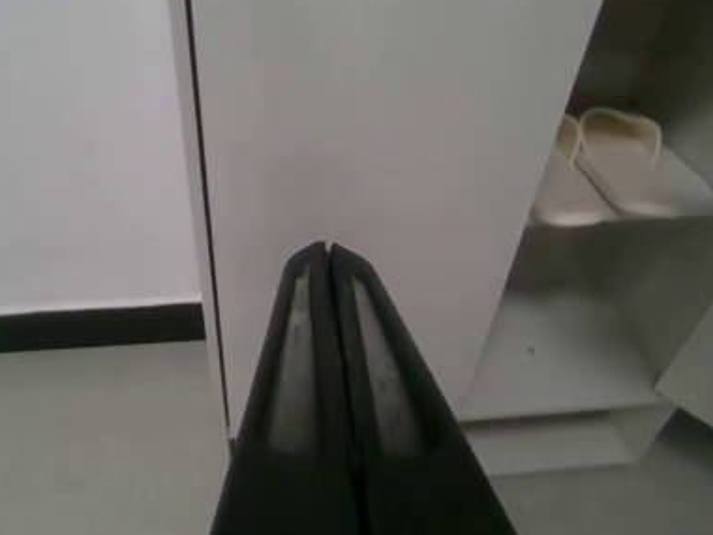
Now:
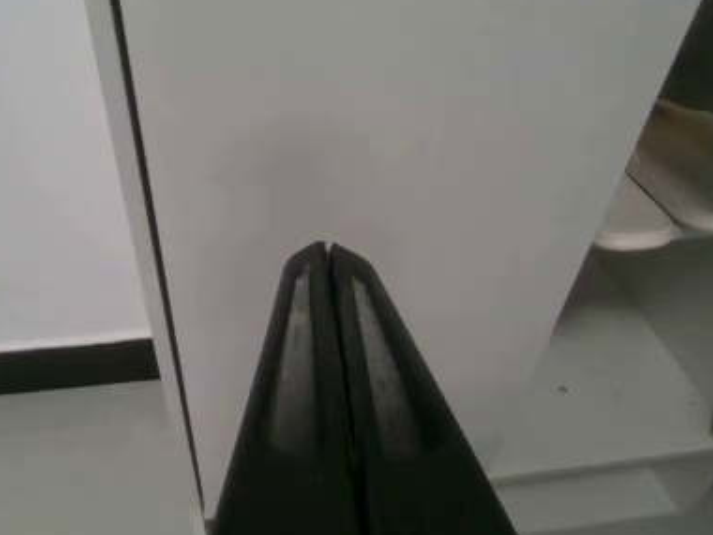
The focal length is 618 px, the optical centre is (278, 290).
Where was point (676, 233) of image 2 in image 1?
[609, 214]
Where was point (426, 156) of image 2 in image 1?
[401, 149]
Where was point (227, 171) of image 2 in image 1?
[263, 157]
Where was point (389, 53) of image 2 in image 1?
[373, 79]
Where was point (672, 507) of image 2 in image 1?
[625, 456]
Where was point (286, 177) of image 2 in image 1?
[302, 162]
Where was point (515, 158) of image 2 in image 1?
[465, 152]
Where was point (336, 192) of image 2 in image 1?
[338, 173]
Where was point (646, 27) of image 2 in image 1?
[552, 63]
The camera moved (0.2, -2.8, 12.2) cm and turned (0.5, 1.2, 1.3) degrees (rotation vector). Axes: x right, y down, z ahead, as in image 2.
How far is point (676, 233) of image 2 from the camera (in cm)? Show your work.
Same point in image 1: (609, 214)
Lens distortion: small
Corrected for the turn = (609, 214) rotated by (-0.5, -1.2, -1.3) degrees = (590, 213)
Shift in x = 590 - 676 = -86 px
Pixels from centre = 590 - 278 = 312 px
Depth = (focal length · move right - pixels from centre · move ahead) / shift = (618 · 0.2 - 312 · 12.2) / (-86) = (123.6 - 3806.4) / (-86) = -3682.8 / (-86) = 42.8 cm
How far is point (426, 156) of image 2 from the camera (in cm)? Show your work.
Same point in image 1: (401, 149)
Lens distortion: small
Corrected for the turn = (401, 149) rotated by (-0.5, -1.2, -1.3) degrees = (384, 153)
Shift in x = 384 - 426 = -42 px
Pixels from centre = 384 - 278 = 106 px
Depth = (focal length · move right - pixels from centre · move ahead) / shift = (618 · 0.2 - 106 · 12.2) / (-42) = (123.6 - 1293.2) / (-42) = -1169.6 / (-42) = 27.8 cm
